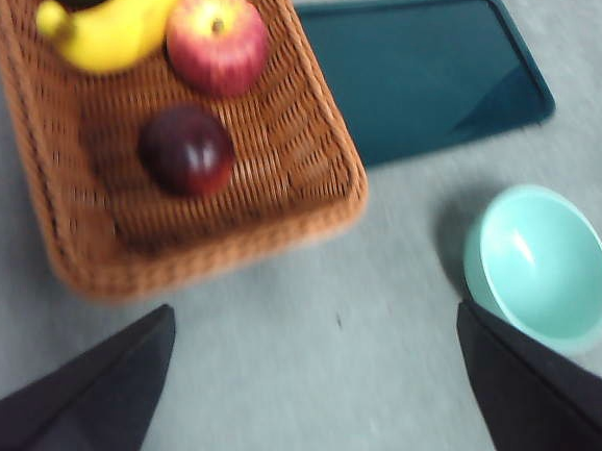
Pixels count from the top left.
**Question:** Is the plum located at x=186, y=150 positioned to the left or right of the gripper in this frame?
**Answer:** Going by the photo, left.

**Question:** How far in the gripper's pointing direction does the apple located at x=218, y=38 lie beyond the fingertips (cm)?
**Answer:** 22.6 cm.

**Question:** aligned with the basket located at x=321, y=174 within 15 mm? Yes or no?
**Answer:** no

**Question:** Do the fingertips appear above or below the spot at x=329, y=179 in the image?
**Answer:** In the image, the fingertips are below the spot at x=329, y=179.

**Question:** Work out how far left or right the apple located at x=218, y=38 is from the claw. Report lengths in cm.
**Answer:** 6.7 cm left or so.

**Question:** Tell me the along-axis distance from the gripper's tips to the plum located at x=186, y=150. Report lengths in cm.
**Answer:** Looks like 17.4 cm.

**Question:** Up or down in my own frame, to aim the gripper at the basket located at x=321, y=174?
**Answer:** Move the gripper down.

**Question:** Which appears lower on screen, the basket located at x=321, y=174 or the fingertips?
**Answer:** In the image, the fingertips appear lower than the basket located at x=321, y=174.

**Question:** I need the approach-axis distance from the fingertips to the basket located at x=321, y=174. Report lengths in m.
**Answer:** 0.222 m along the approach axis.

